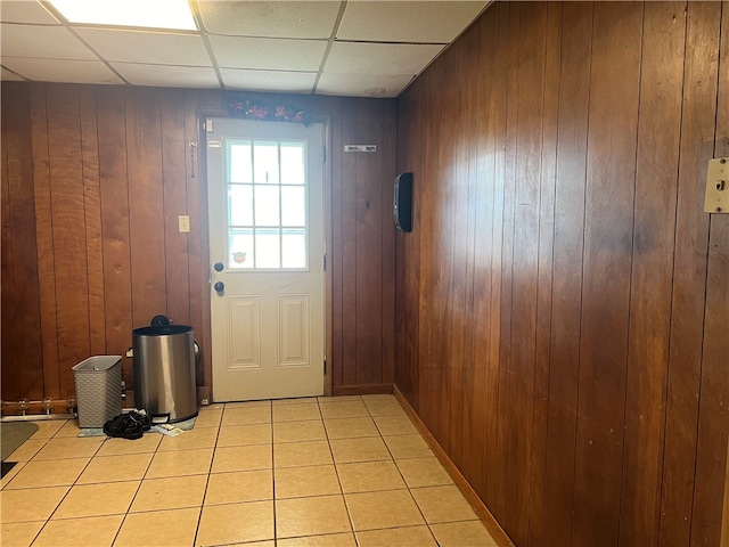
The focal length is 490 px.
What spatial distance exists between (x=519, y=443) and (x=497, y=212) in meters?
0.95

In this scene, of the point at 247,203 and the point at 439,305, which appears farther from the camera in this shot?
the point at 247,203

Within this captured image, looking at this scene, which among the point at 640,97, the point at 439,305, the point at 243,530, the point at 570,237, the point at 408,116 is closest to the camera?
the point at 640,97

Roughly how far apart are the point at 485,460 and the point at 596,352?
1023mm

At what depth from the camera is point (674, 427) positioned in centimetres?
116

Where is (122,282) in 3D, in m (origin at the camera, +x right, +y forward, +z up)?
(-1.75, 3.52, -0.06)

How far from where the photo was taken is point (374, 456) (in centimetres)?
288

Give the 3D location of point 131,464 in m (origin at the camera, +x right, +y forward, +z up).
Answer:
(-1.32, 2.77, -1.08)

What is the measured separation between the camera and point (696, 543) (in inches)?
43.3

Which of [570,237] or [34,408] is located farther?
[34,408]

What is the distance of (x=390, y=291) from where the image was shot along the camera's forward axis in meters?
3.91

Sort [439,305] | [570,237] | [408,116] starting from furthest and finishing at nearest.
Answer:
[408,116], [439,305], [570,237]

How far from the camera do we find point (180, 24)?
7.64 ft

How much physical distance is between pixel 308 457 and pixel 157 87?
8.90 ft

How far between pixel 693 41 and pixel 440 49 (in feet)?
5.63

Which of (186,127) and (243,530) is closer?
(243,530)

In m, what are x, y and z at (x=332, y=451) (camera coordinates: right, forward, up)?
(-0.20, 2.94, -1.07)

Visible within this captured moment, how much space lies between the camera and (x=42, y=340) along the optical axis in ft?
11.3

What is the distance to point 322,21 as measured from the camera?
226 cm

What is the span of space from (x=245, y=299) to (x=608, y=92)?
2909 millimetres

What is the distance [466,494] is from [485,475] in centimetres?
26

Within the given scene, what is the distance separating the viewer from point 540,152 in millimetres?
1742

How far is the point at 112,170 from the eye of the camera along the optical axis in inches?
136
